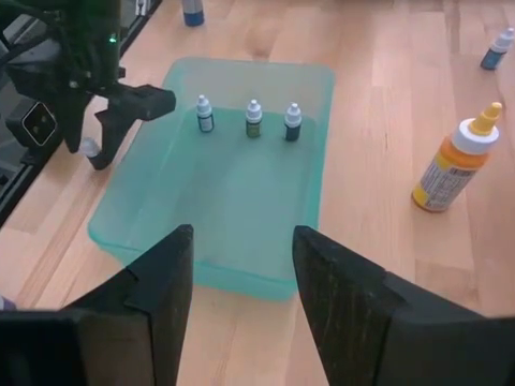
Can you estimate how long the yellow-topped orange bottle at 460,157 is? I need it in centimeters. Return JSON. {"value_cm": 11.3}
